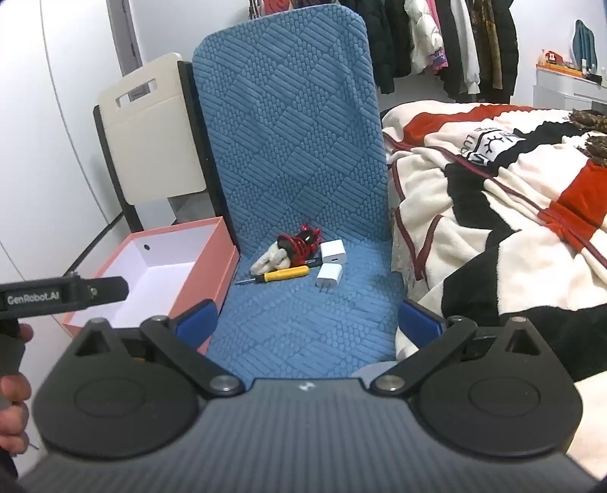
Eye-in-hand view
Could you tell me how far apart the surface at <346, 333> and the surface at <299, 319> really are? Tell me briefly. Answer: It's about 9.5 centimetres.
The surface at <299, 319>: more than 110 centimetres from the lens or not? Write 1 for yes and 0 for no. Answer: 0
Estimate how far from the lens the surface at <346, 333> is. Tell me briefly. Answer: It's 46.2 centimetres away.
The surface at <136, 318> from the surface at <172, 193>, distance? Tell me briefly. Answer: I'd say 33.4 centimetres.
